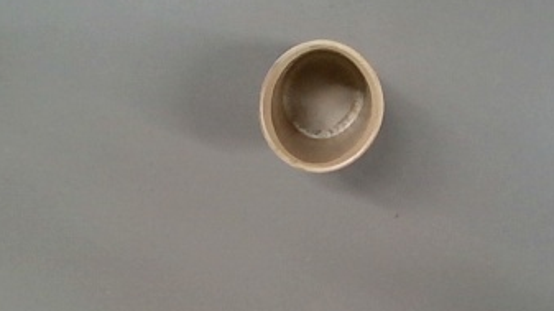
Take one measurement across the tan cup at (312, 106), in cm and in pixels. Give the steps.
Physical size: about 8.0 cm
Edges: (260, 106), (383, 106)
Size in pixels = 383 - 260 = 123 px
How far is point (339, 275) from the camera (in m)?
0.57
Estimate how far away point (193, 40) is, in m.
0.53
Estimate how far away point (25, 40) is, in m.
0.54
